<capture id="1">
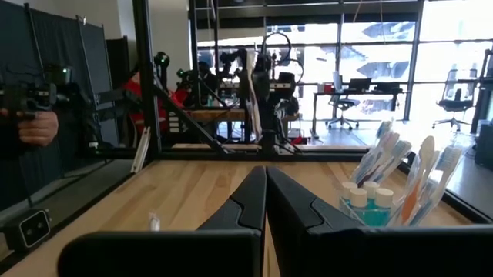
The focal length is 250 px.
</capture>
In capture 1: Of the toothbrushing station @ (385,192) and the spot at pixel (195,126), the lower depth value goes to the toothbrushing station @ (385,192).
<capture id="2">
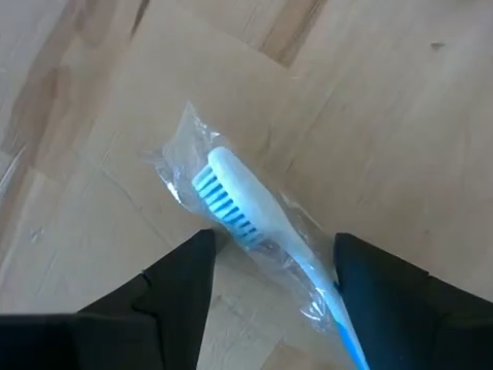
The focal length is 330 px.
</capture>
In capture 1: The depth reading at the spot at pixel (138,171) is 0.7 m.
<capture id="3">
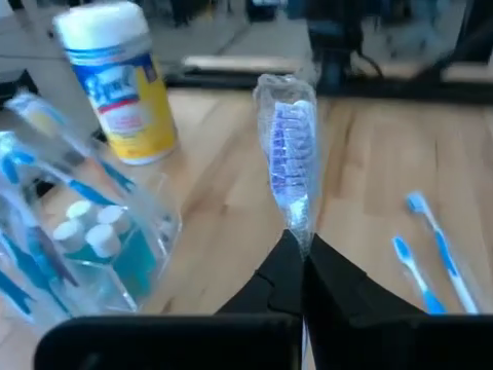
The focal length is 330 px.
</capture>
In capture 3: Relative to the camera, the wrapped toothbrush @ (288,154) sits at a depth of 0.1 m.
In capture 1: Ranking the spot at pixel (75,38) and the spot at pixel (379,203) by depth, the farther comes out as the spot at pixel (75,38).
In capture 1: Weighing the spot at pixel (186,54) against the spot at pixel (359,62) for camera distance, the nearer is the spot at pixel (186,54).
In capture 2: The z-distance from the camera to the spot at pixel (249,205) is 0.1 m.
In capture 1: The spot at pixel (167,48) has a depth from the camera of 3.6 m.
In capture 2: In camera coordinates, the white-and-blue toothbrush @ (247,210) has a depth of 0.1 m.
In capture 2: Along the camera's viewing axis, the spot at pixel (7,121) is 0.1 m out.
